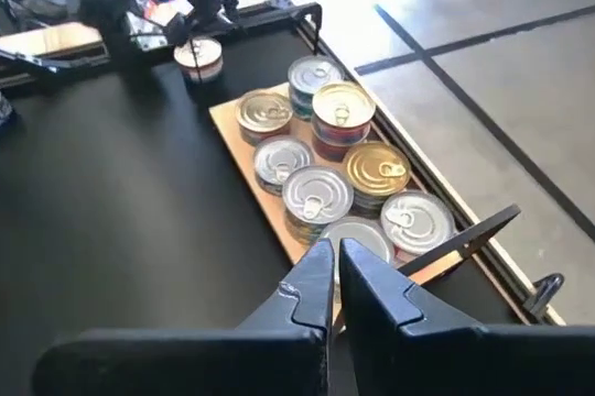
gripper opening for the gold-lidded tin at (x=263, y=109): 8.1 centimeters
